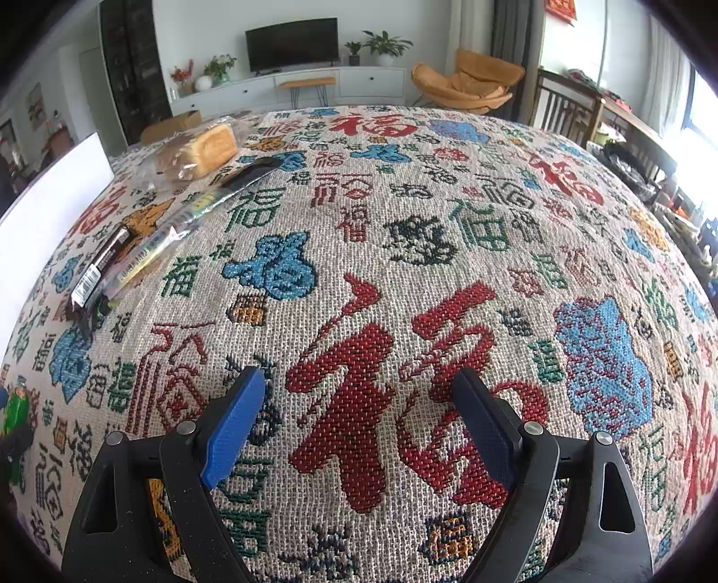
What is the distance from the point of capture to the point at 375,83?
1959mm

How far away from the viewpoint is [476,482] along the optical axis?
0.086 metres

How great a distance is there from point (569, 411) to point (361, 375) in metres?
0.109

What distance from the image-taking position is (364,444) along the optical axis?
100mm

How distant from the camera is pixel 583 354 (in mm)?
118

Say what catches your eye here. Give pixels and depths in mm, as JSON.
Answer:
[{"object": "tablecloth", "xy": [404, 268], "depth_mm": 158}]

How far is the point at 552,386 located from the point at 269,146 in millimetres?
351

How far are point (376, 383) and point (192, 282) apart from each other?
0.129 metres

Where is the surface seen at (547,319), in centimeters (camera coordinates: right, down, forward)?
(11.2, 1.3, 13.3)

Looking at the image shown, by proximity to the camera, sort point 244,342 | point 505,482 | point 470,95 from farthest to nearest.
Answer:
point 470,95, point 244,342, point 505,482

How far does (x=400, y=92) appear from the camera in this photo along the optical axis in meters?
2.021

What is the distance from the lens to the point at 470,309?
140 millimetres

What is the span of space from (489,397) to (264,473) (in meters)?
0.091

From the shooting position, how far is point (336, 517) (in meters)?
0.081

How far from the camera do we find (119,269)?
0.486 ft

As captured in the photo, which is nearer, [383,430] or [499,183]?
[383,430]

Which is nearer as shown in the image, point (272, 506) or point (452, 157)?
point (272, 506)

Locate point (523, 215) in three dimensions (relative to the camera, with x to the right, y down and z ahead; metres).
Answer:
(0.133, -0.065, 0.184)
